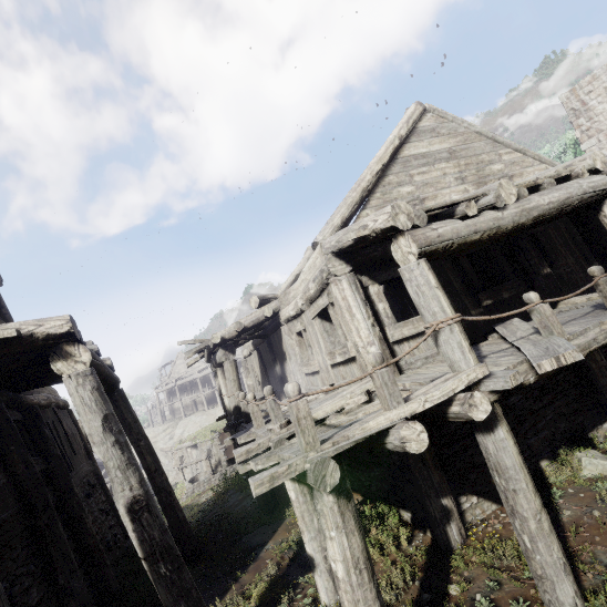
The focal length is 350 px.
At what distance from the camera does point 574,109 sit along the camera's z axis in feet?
65.5

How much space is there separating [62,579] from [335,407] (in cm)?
588

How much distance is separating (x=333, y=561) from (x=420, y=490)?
3122 mm

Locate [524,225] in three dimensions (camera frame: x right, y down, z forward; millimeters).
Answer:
(3650, -1278, 6106)

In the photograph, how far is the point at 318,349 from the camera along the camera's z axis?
9.27 meters

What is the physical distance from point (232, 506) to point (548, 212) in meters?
11.7

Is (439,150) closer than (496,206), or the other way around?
(496,206)

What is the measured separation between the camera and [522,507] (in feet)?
14.1

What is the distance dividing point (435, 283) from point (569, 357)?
1763mm

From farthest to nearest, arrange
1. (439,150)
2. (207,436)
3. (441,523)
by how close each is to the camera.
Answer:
(207,436) > (439,150) > (441,523)

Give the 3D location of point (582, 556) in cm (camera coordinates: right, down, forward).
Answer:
(386, 352, 496)

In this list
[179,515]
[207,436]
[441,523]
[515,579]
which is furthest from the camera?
[207,436]

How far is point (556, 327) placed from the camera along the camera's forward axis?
529 cm

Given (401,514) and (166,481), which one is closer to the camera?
(401,514)

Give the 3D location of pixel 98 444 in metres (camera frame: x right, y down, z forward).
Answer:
(-2.92, 2.01, 4.82)

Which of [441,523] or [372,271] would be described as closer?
[441,523]

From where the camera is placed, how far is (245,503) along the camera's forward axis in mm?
11055

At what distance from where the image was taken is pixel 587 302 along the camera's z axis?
291 inches

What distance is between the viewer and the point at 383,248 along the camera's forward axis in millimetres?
7755

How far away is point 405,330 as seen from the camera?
7.19 metres

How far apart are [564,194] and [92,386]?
836cm

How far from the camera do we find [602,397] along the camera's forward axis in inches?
311

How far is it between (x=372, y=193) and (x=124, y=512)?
310 inches
